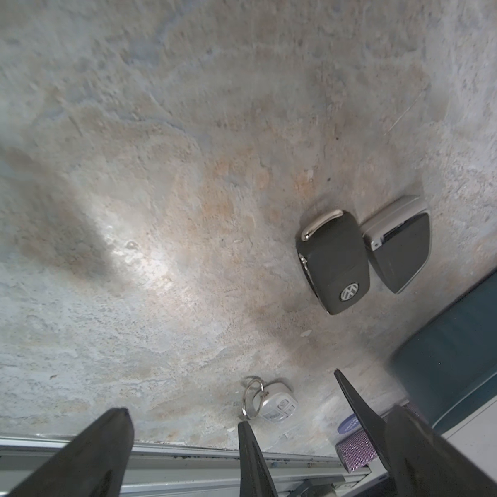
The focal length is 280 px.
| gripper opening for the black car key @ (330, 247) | 3.4 centimetres |
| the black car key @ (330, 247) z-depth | 13.3 centimetres |
